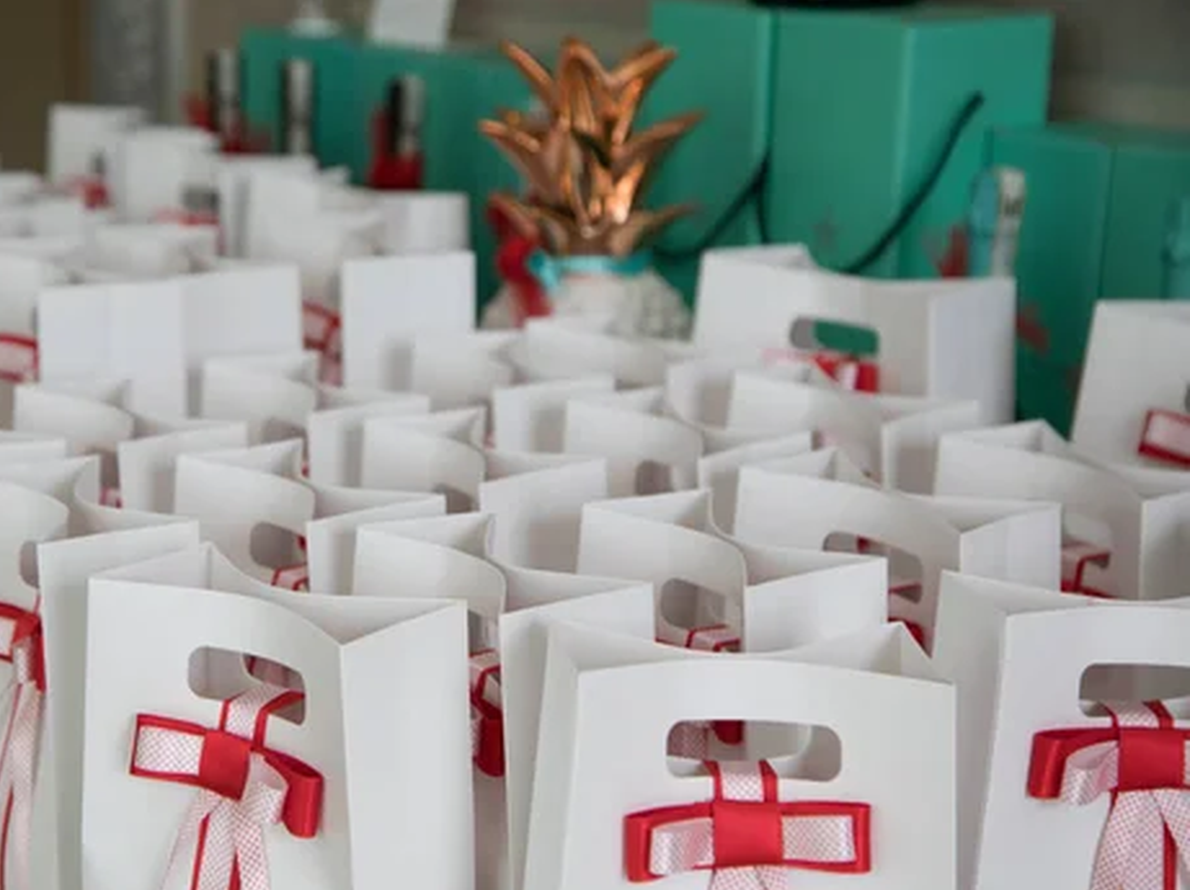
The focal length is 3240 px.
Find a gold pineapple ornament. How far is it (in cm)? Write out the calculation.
Location: (587, 194)
Opposite edges: (582, 42), (589, 316)
Apparent span = √((589 - 582)² + (316 - 42)²) = 274 px
True span ≈ 15.2 cm
Depth = focal length × true span / apparent span = 3240 × 15.2 / 274 = 179.7 cm
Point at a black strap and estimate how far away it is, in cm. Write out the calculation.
Location: (884, 236)
Opposite edges: (654, 256), (984, 104)
Apparent span = √((984 - 654)² + (256 - 104)²) = 363 px
True span ≈ 21.7 cm
Depth = focal length × true span / apparent span = 3240 × 21.7 / 363 = 193.7 cm
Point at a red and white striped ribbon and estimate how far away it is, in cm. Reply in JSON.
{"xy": [6, 782], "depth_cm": 128.1}
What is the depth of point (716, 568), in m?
1.23
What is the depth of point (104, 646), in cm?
117.7
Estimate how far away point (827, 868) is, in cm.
110.9
